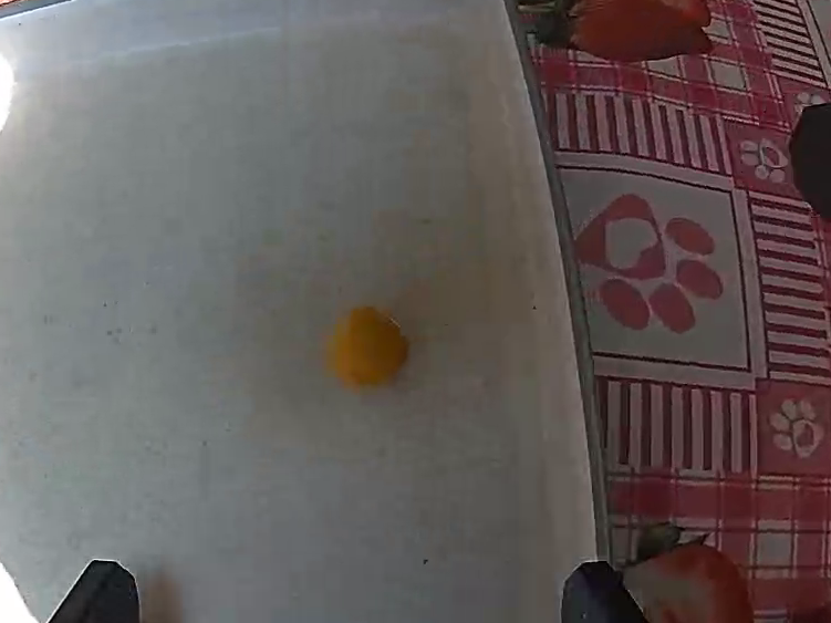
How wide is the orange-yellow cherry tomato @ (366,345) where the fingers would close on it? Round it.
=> 2 centimeters
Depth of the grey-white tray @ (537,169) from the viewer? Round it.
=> 17 centimeters
